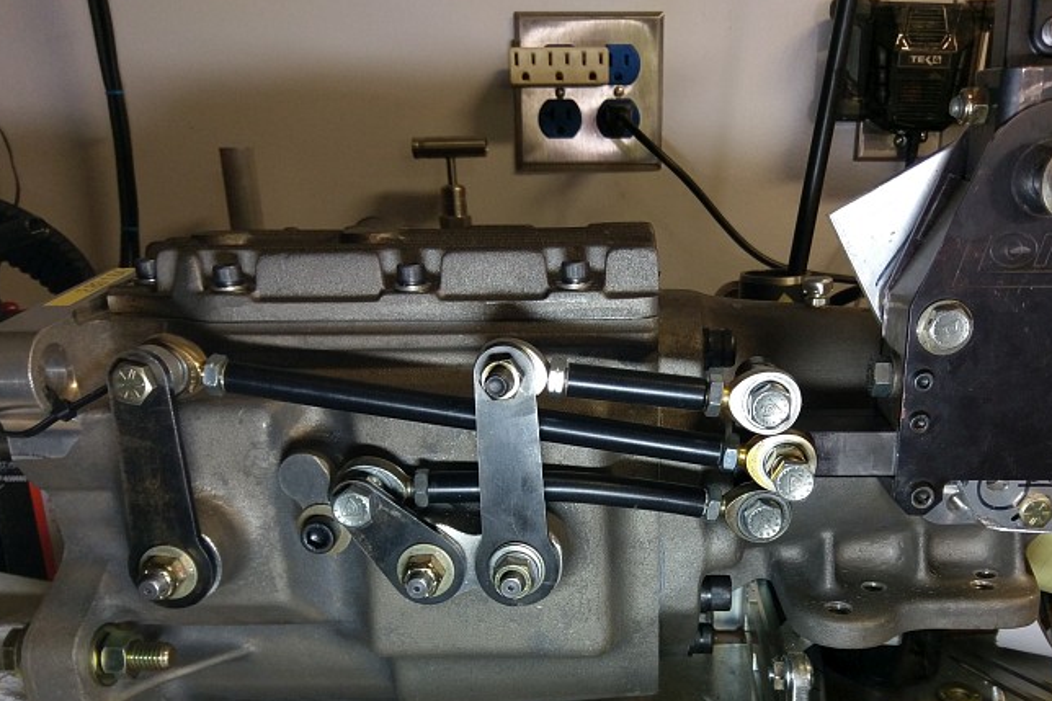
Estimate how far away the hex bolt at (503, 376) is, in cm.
40.7
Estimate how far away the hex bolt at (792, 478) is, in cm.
39.4
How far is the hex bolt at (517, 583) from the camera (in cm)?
39.6
